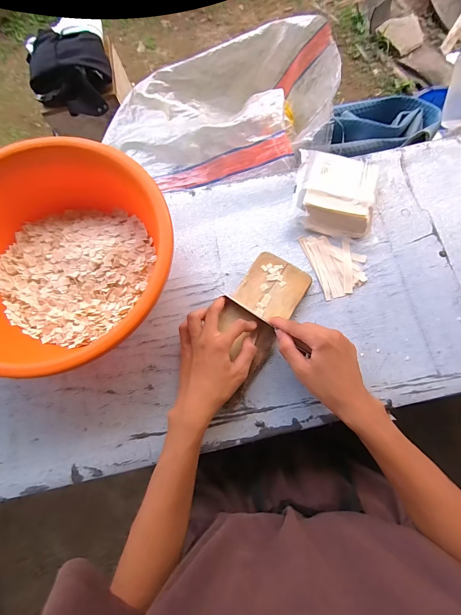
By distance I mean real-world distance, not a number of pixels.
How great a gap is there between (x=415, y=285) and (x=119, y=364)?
1.493ft

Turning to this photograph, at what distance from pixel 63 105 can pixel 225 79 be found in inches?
27.49

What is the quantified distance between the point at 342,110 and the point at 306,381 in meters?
0.68

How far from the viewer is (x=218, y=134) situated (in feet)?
1.92

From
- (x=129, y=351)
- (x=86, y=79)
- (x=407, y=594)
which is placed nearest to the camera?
(x=407, y=594)

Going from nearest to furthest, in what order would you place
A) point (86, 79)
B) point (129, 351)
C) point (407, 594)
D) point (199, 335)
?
point (407, 594), point (199, 335), point (129, 351), point (86, 79)

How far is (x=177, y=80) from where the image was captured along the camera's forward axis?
670 mm

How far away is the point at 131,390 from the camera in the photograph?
446 mm

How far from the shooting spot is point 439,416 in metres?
1.16

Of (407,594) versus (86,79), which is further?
(86,79)

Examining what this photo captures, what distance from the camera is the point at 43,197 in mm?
539

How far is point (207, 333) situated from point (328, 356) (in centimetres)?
15.4

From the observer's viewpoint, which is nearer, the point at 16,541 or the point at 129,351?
the point at 129,351

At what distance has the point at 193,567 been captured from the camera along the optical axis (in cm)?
28.3

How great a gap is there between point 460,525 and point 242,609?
232 mm

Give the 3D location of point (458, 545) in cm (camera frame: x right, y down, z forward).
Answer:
(22.4, 23.3, 30.4)

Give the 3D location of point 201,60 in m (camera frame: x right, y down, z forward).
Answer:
(-0.060, -0.522, 0.656)

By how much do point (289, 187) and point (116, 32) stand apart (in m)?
2.19

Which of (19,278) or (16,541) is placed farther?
(16,541)

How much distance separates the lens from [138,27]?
1909mm

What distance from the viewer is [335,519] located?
0.35m

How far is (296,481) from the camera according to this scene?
462mm

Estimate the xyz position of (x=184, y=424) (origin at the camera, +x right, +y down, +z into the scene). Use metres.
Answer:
(-0.054, 0.138, 0.366)
